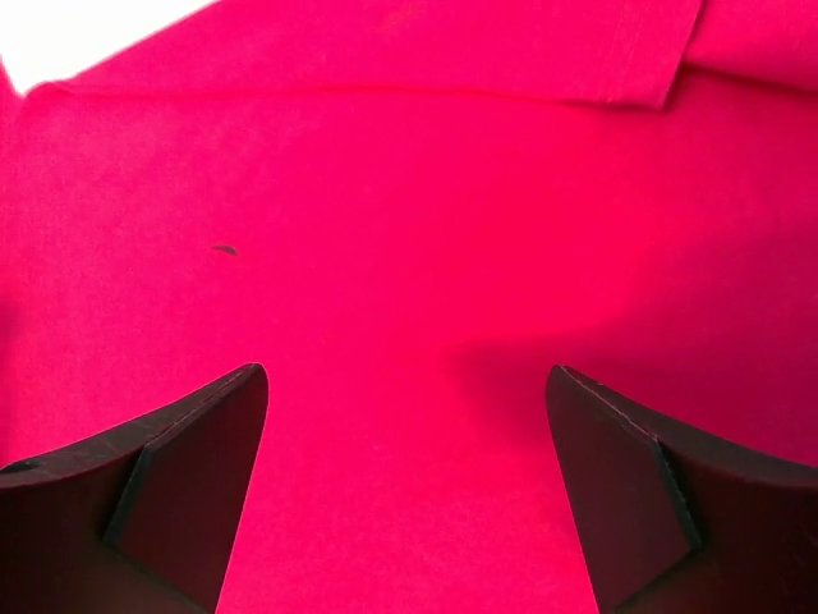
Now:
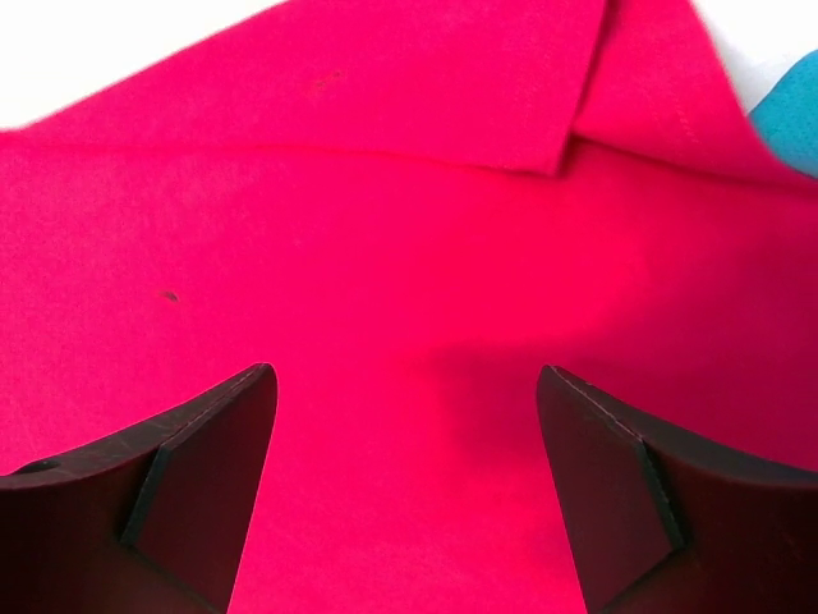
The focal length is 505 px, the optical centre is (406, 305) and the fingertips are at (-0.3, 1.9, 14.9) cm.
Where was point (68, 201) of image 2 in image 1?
[119, 154]
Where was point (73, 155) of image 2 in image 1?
[125, 105]
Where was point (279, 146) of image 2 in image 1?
[346, 86]
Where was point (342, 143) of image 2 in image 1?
[416, 79]
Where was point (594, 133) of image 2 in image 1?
[710, 61]
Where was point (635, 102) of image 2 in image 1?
[764, 22]
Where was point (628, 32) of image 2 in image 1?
out of view
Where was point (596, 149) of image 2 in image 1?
[711, 77]
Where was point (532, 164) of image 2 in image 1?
[636, 97]
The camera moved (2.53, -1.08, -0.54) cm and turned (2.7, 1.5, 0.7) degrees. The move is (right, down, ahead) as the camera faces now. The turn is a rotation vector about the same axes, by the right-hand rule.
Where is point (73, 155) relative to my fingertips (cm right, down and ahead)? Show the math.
Same point in image 1: (125, 105)
Lens distortion: small
Without the rotation = (125, 105) rotated by (-2.7, -1.5, -0.7) degrees = (110, 133)
Disparity in x = 110 - 73 = 37 px
Pixels from centre = 110 - 406 = -296 px
Depth = (focal length · move right - pixels from centre · move ahead) / disparity = (505 · 2.53 - (-296) · (-0.54)) / 37 = (1277.65 - 159.84) / 37 = 1117.81 / 37 = 30.2 cm
Right of the camera ≈ -20.2 cm
Down from the camera ≈ -9.1 cm
From the fingertips = (right, down, depth) - fingertips = (-20.2, -9.1, 30.2) - (-0.3, 1.9, 14.9) = (-19.9, -11.0, 15.3) cm
Is that point where the fingertips would close? no
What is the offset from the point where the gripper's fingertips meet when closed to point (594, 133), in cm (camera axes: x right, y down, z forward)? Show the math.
Same point in image 1: (710, 61)
Lens distortion: small
Without the rotation = (710, 61) rotated by (-2.7, -1.5, -0.7) degrees = (683, 90)
Disparity in x = 683 - 594 = 89 px
Pixels from centre = 683 - 406 = 277 px
Depth = (focal length · move right - pixels from centre · move ahead) / disparity = (505 · 2.53 - 277 · (-0.54)) / 89 = (1277.65 - (-149.58)) / 89 = 1427.23 / 89 = 16.0 cm
Right of the camera = (x - centre x) · depth / focal length = (594 - 406) · 16.0 / 505 = 6.0 cm
Down from the camera = (y - centre y) · depth / focal length = (133 - 305) · 16.0 / 505 = -5.4 cm
From the fingertips = (right, down, depth) - fingertips = (6.0, -5.4, 16.0) - (-0.3, 1.9, 14.9) = (6.3, -7.3, 1.1) cm
Is that point where the fingertips would close? no
